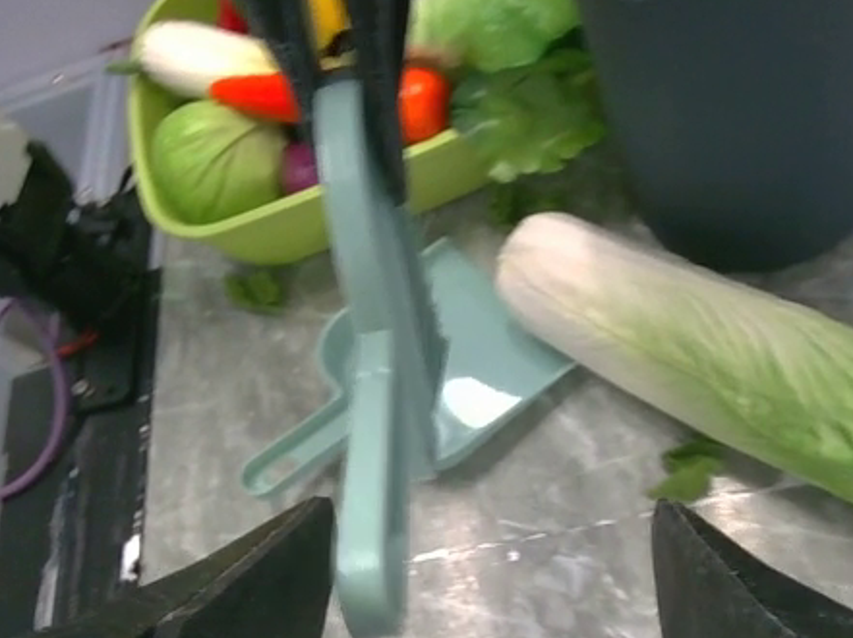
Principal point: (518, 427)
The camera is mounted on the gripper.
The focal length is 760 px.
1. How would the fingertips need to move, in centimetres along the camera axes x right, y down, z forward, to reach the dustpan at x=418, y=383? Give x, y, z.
(-2.0, -3.0, 4.9)
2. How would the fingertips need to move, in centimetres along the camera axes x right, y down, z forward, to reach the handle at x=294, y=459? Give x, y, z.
(-14.2, 0.3, 35.7)
